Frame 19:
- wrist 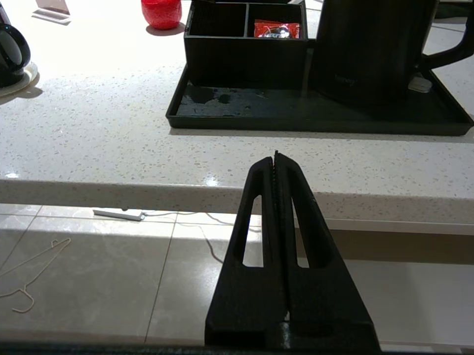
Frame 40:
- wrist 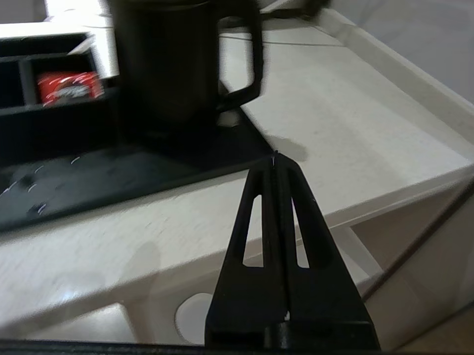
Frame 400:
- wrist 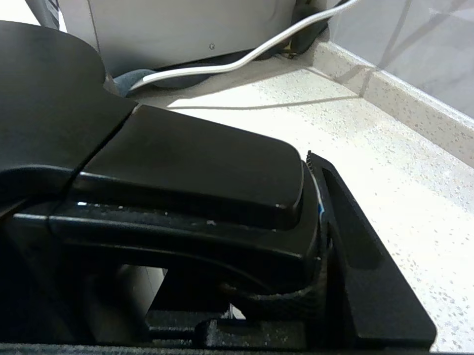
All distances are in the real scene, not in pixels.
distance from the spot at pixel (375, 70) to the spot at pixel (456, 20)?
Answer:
Approx. 11.8 centimetres
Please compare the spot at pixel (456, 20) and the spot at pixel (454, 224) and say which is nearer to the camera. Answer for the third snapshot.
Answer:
The spot at pixel (454, 224)
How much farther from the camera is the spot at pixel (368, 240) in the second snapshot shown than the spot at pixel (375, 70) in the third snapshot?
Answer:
26.5 centimetres
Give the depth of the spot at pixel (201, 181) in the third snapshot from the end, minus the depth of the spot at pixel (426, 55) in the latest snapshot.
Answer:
-10.2 centimetres
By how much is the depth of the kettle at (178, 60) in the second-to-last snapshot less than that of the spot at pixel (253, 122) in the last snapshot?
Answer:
8.8 centimetres
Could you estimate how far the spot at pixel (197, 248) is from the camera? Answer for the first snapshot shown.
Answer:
Approx. 126.0 centimetres
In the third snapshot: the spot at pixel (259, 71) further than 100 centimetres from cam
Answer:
No
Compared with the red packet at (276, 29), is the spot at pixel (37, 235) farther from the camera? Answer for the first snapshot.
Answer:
Yes
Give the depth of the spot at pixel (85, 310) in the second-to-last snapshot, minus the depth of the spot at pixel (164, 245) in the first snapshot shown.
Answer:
-98.3 centimetres
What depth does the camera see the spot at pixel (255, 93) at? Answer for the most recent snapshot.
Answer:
Approx. 47.4 centimetres
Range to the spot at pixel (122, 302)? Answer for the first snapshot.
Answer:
Approx. 111.9 centimetres
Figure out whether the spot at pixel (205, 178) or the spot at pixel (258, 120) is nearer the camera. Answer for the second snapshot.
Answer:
The spot at pixel (205, 178)
